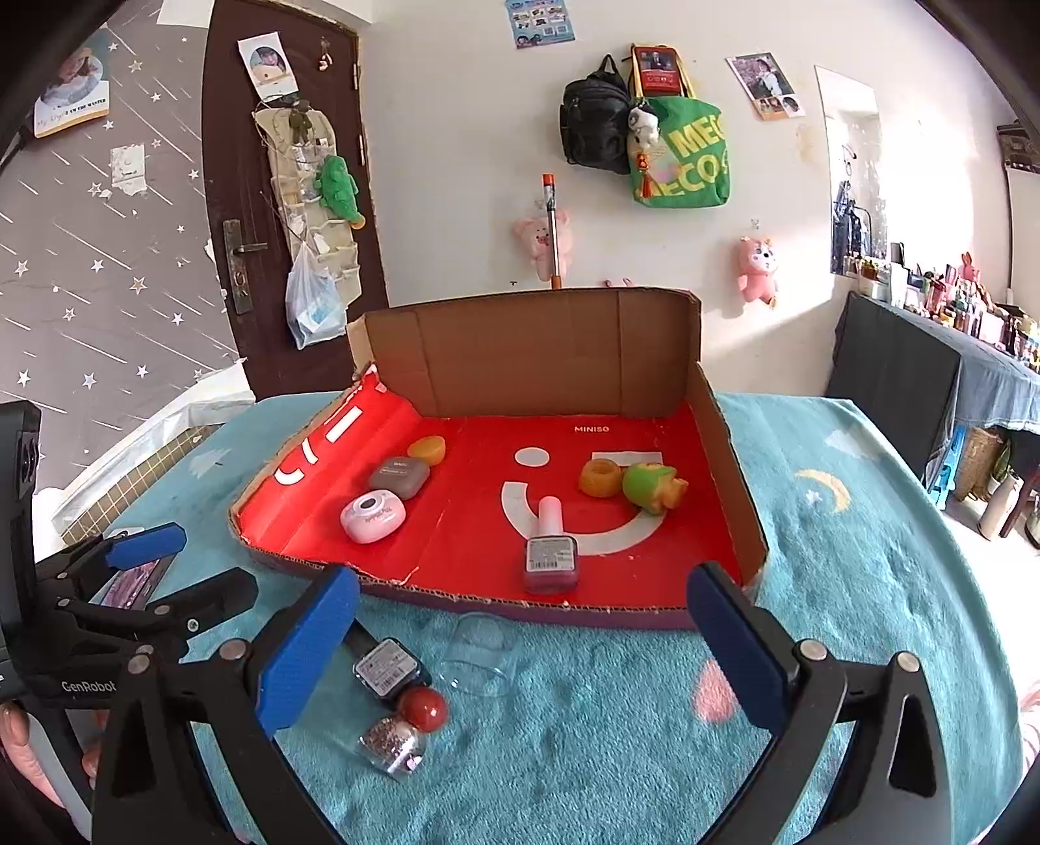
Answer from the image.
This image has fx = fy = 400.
<question>need width of the pink nail polish bottle at x=550, y=567
In inches, please. Just the number.</question>
<answer>1.3</answer>
<question>Ranking the teal cloth at x=597, y=749 and the pink nail polish bottle at x=550, y=567 by distance from the camera, which comes out farther?</question>
<answer>pink nail polish bottle</answer>
<question>Tell me how far into the scene the cardboard tray at x=576, y=374 sits, measured from the camera. In inches, please. Just the number.</question>
<answer>15.9</answer>
